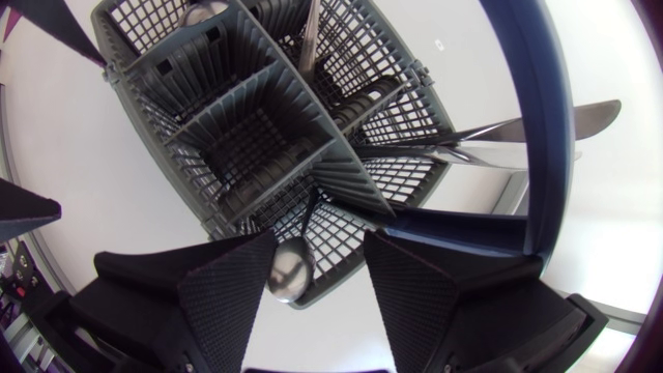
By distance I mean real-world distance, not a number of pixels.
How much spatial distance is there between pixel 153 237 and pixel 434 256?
0.23 meters

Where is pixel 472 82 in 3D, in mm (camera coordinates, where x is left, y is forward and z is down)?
(-259, 322, -158)

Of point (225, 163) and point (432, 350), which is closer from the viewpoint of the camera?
point (432, 350)

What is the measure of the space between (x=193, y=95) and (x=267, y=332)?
0.26 meters

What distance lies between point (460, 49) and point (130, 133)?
480mm

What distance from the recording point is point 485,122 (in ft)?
1.09

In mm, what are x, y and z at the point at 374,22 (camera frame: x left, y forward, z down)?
(-38, 141, -109)

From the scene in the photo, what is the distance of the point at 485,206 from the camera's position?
34.0 cm

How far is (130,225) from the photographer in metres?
0.17

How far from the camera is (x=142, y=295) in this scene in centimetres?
3.6

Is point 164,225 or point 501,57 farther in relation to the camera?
point 501,57

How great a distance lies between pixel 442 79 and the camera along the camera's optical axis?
294 mm

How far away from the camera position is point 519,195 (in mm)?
307

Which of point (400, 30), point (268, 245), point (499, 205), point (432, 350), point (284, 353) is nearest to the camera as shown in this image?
point (432, 350)

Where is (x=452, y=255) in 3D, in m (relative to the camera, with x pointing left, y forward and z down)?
(-0.042, 0.064, 0.026)

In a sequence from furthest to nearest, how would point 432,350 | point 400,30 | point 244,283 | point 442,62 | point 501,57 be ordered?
point 501,57
point 442,62
point 400,30
point 244,283
point 432,350

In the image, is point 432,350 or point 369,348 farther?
point 369,348

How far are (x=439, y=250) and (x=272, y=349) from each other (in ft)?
0.86

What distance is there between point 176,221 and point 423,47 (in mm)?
374

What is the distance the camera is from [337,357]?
0.26 meters

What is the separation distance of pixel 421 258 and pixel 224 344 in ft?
0.23

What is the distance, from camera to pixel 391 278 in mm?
85

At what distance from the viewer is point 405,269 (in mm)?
74
